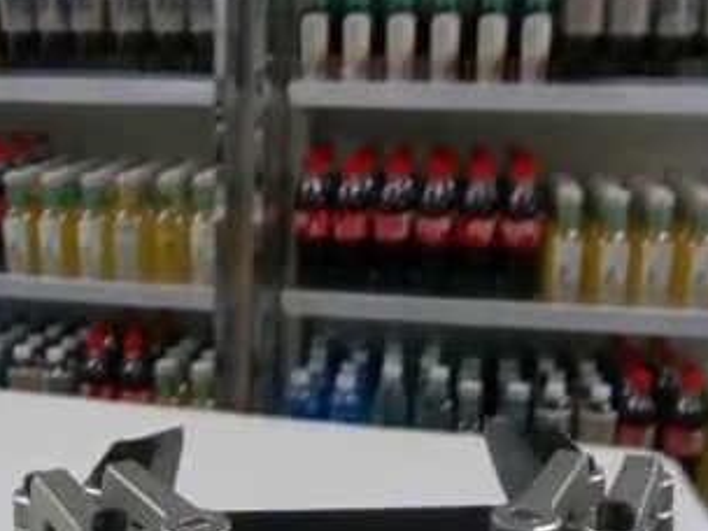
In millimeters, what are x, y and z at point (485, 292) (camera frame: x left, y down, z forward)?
(-222, 46, 1328)

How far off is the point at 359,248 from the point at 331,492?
835mm

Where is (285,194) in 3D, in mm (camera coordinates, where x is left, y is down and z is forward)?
(124, -126, 1372)

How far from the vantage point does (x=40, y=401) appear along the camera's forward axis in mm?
660

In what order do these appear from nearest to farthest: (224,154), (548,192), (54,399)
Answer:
1. (54,399)
2. (224,154)
3. (548,192)

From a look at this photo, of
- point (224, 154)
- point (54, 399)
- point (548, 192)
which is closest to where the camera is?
point (54, 399)

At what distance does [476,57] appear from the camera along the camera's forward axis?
4.249 feet

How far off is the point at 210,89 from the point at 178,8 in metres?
0.163

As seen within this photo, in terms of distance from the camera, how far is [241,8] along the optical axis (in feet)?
3.869

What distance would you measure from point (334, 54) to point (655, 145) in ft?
2.209

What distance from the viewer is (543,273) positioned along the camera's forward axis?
1.316 meters

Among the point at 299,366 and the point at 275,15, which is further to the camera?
the point at 299,366

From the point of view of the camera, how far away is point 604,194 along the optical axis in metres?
1.273

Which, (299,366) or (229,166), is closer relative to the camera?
(229,166)

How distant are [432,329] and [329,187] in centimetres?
38.9

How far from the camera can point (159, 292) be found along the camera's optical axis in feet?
4.448

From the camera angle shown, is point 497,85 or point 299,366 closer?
point 497,85

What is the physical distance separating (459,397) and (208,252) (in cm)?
50.5

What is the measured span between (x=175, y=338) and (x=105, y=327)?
0.476 ft

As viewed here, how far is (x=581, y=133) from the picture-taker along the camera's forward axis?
154.8 centimetres

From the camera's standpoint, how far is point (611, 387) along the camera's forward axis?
135.2cm

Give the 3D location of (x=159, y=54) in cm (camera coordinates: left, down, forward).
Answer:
(34.6, -37.3, 135.7)

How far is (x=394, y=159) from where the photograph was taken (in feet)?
4.405
